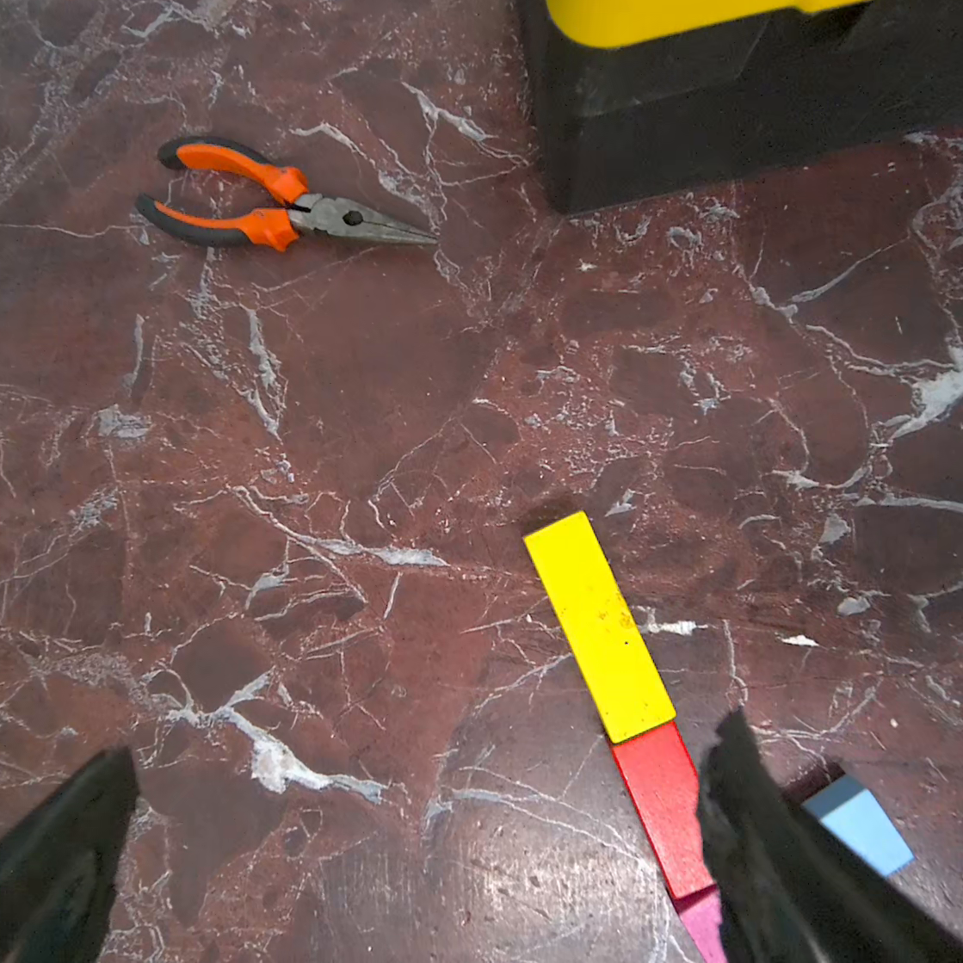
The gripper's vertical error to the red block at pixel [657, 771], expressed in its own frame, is 138mm down.
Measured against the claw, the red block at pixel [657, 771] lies right.
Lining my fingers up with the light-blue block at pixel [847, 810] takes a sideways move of 176mm to the right.
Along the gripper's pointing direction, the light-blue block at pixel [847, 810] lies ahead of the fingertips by 84mm.
